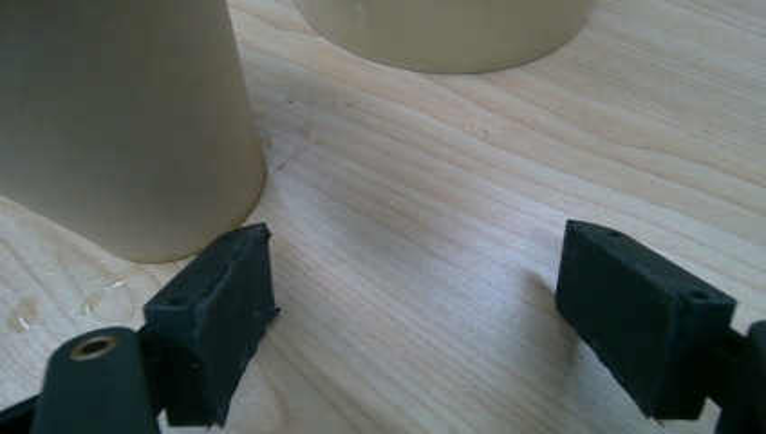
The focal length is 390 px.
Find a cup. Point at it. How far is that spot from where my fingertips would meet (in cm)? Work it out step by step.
Where the fingertips would meet: at (413, 239), depth: about 11.2 cm
Cup: at (418, 35), depth: about 13.5 cm
Forward = object depth - fingertip depth = 13.5 - 11.2 = 2.3 cm
Right of the fingertips: about 0.4 cm
Down from the fingertips: about -6.9 cm
Distance = sqrt(forward^2 + right^2 + down^2) = sqrt(2.3^2 + 0.4^2 + (-6.9)^2) = 7.3 cm
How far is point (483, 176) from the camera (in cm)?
12.3
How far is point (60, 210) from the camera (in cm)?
7.9
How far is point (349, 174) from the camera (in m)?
0.123
